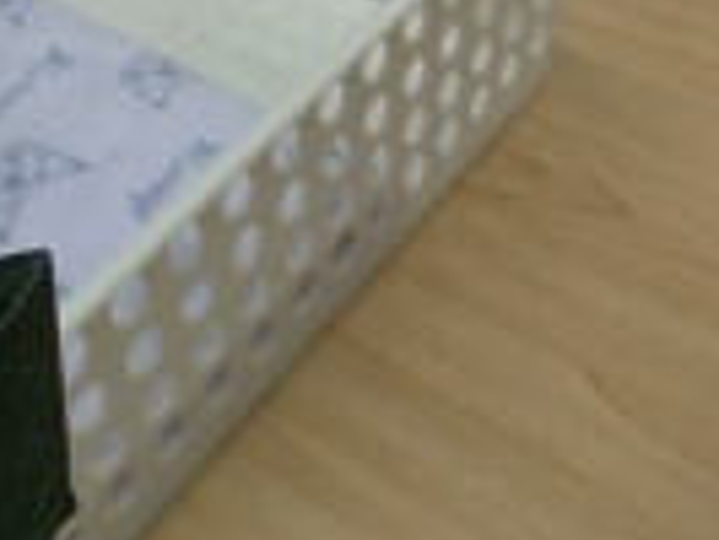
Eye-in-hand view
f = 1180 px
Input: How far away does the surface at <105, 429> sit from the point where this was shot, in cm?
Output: 21.6 cm
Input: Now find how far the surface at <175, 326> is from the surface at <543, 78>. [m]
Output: 0.157 m
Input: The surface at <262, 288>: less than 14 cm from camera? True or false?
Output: false
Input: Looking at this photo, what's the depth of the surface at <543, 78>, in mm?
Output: 333 mm
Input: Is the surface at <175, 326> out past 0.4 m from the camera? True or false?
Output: false
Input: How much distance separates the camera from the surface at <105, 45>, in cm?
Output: 30.9 cm
